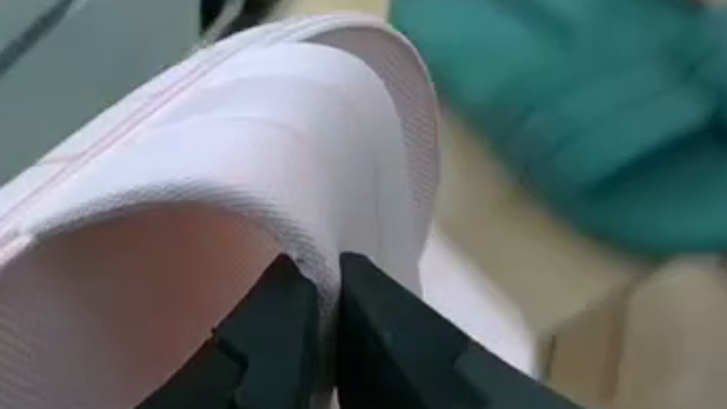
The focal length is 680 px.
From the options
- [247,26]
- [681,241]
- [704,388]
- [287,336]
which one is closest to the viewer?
[287,336]

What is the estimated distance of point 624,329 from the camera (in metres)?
0.532

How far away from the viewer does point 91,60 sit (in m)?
1.956

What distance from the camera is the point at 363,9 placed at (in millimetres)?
748

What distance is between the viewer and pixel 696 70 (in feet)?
1.319

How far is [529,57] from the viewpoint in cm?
44.1

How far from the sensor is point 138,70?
1.946 meters

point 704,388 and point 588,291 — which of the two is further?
point 704,388

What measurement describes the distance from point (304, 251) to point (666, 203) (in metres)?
0.309

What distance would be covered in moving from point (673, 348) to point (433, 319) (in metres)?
0.497

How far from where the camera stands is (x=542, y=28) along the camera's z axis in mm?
458

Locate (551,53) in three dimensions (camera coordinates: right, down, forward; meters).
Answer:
(0.114, -0.094, 0.441)

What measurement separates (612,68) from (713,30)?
0.067 m

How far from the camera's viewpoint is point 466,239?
1.259ft

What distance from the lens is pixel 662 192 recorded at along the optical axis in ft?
1.196

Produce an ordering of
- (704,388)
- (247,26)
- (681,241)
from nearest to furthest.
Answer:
(681,241), (704,388), (247,26)

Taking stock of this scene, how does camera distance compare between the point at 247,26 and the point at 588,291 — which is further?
the point at 247,26

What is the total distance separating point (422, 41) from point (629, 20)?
0.402 ft

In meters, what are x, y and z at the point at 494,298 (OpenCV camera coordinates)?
(0.063, 0.046, 0.359)

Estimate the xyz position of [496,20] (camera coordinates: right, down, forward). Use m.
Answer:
(0.086, -0.123, 0.467)

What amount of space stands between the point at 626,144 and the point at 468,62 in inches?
4.60
